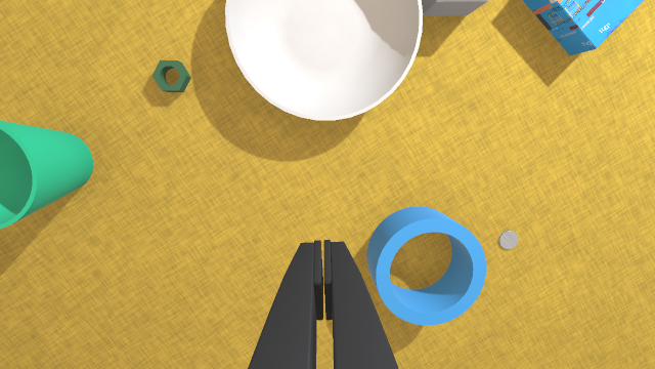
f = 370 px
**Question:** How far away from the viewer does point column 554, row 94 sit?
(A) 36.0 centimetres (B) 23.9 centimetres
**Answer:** (A) 36.0 centimetres

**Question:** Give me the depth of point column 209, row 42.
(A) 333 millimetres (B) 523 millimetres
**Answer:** (A) 333 millimetres

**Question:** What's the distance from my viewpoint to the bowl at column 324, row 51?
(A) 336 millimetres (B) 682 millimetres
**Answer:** (A) 336 millimetres

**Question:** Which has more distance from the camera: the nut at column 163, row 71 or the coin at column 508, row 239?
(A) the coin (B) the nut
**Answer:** (A) the coin

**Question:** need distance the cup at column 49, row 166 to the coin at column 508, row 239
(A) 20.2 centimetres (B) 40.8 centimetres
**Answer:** (B) 40.8 centimetres

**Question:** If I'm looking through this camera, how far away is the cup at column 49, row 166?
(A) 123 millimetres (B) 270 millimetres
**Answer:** (B) 270 millimetres

